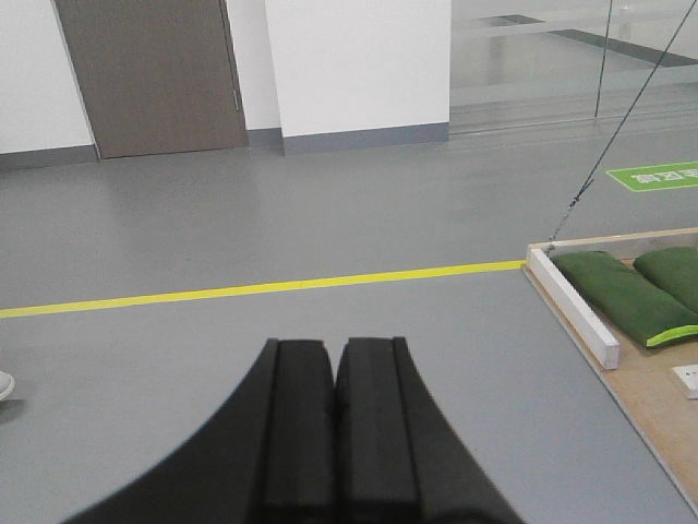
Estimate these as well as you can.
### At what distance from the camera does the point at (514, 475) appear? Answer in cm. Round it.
110cm

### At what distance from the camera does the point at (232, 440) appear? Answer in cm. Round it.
9cm

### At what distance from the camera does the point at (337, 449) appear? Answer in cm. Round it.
10cm

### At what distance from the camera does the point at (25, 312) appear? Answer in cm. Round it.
182cm

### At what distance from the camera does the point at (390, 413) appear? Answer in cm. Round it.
10cm

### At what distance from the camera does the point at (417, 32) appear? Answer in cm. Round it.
279cm

